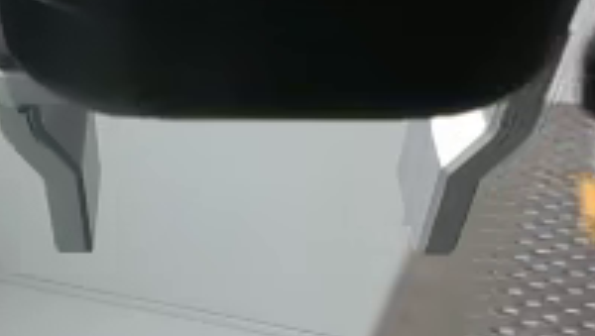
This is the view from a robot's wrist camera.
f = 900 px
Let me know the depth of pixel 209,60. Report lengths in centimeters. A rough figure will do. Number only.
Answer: 9
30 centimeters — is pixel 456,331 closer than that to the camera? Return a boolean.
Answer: False
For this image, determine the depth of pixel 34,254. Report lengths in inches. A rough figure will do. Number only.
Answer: 68
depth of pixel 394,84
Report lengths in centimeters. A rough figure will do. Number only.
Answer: 9
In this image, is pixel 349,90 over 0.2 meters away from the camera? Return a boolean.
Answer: False
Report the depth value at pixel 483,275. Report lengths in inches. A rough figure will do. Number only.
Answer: 22
